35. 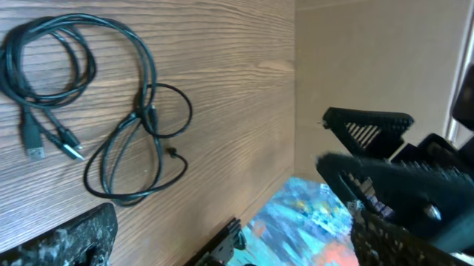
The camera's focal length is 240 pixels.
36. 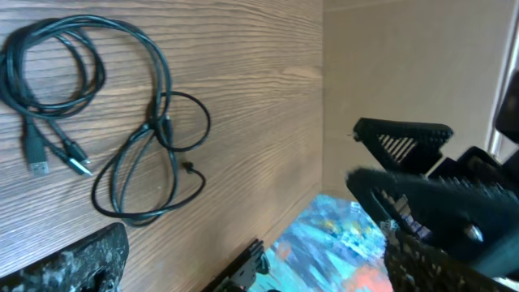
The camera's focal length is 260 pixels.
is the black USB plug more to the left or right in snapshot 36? left
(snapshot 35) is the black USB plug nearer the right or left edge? left
